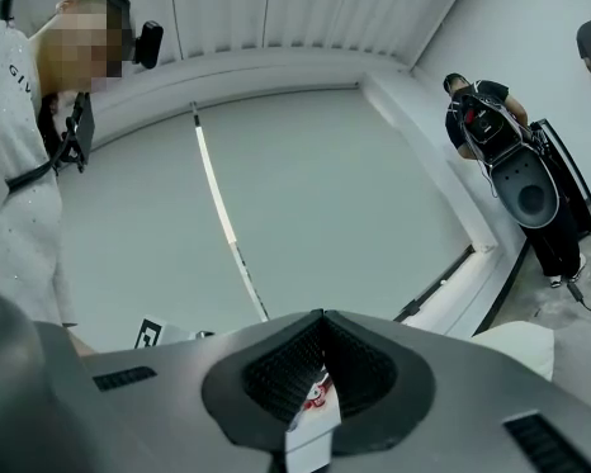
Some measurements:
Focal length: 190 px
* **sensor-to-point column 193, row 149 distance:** 1.37 meters
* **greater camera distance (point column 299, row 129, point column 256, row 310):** point column 299, row 129
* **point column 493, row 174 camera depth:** 0.81 meters
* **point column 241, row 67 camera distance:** 1.40 meters
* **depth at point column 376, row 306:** 1.18 meters
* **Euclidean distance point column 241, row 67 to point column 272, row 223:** 1.53 meters
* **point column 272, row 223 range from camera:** 1.26 meters
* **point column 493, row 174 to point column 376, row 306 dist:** 1.20 meters
